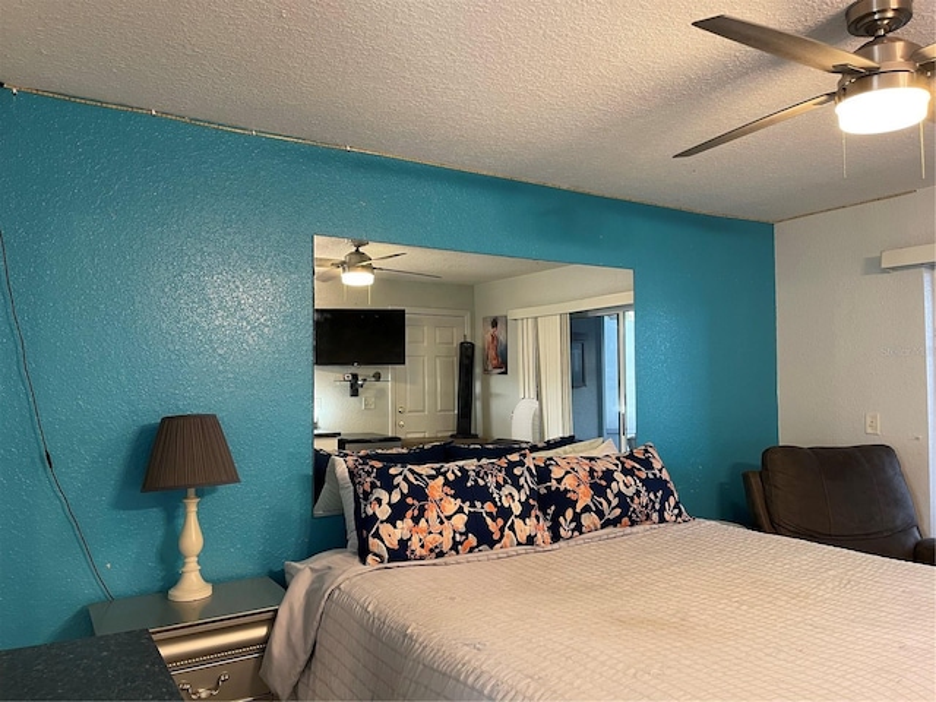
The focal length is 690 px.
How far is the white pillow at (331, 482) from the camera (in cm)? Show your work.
Endpoints: (330, 455), (335, 515)
True size ≈ 23.1 cm
Size in pixels = √((335 − 330)² + (515 − 455)²) = 60 px
Distance from the camera = focal length × true size ÷ size in pixels = 690 × 23.1 ÷ 60 = 265.7 cm
